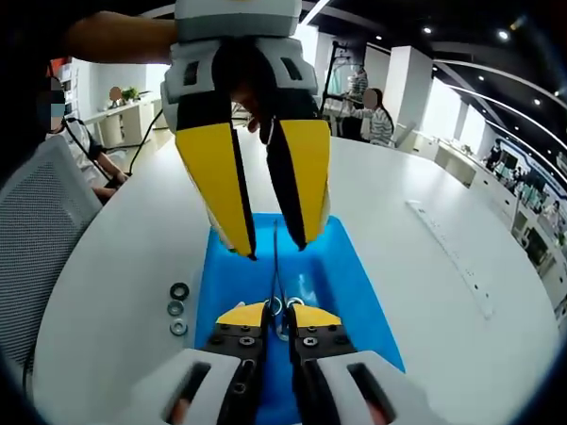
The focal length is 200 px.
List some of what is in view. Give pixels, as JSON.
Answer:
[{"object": "tweezers", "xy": [275, 269]}]

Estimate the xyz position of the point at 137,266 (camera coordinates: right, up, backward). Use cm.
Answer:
(-15.7, -5.7, -16.7)

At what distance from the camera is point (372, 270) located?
21.1cm

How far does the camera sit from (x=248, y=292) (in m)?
0.171

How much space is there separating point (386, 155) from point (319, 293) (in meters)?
0.666

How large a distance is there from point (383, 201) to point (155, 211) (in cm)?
39.2

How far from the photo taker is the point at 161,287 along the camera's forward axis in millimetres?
156

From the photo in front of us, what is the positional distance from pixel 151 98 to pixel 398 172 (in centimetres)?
409.9

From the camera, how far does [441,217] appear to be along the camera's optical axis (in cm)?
34.3

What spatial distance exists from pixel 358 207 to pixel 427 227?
0.486 feet

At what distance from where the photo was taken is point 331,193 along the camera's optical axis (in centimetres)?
34.4

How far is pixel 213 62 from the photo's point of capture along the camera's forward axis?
0.244 ft

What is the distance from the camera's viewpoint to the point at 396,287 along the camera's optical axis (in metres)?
0.192

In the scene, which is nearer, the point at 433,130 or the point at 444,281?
the point at 444,281

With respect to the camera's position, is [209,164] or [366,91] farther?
[366,91]

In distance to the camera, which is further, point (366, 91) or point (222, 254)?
point (366, 91)

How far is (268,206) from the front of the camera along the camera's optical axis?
287 millimetres

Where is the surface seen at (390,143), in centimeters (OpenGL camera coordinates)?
(114.2, 74.0, -183.2)
